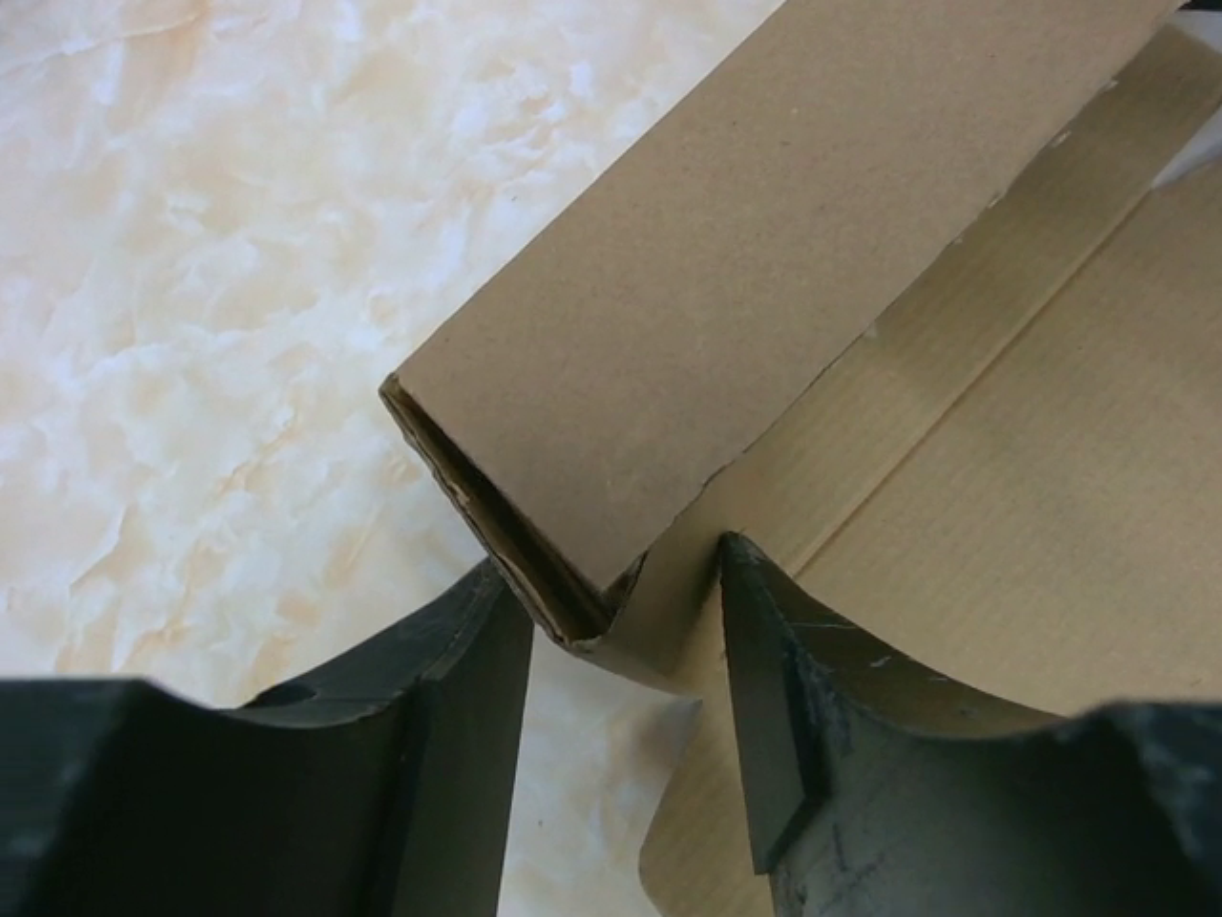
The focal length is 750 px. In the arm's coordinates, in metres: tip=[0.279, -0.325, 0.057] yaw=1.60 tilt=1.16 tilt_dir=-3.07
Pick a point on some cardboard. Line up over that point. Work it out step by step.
Cardboard: at (697, 287)
Where the gripper would land: (625, 555)
Gap right in the picture ≈ 0.016 m
Gap up in the picture ≈ 0.032 m
Picture right, in the arm's axes = (cos(yaw), sin(yaw)) = (cos(1.60), sin(1.60)) = (-0.029, 1.000)
Picture up, in the arm's axes = (-sin(yaw), cos(yaw)) = (-1.000, -0.029)
Move = gap right × picture right + gap up × picture up = 0.016 × (-0.029, 1.000) + 0.032 × (-1.000, -0.029) = (-0.032, 0.015) m
New position = tip + move = (0.279, -0.325) + (-0.032, 0.015) = (0.247, -0.310) m
Distance to move = √((-0.032)² + 0.015²) = 0.035 m
Lined up before the move (within 0.02 m)? 0.035 ≥ 0.02, so no
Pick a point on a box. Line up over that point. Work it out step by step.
Box: at (1007, 430)
Where the gripper would land: (625, 555)
Gap right in the picture ≈ 0.092 m
Gap up in the picture ≈ 0.036 m
Picture right, in the arm's axes = (cos(yaw), sin(yaw)) = (cos(1.60), sin(1.60)) = (-0.029, 1.000)
Picture up, in the arm's axes = (-sin(yaw), cos(yaw)) = (-1.000, -0.029)
Move = gap right × picture right + gap up × picture up = 0.092 × (-0.029, 1.000) + 0.036 × (-1.000, -0.029) = (-0.039, 0.091) m
New position = tip + move = (0.279, -0.325) + (-0.039, 0.091) = (0.240, -0.234) m
Distance to move = √((-0.039)² + 0.091²) = 0.099 m
Lined up before the move (within 0.02 m)? 0.099 ≥ 0.02, so no
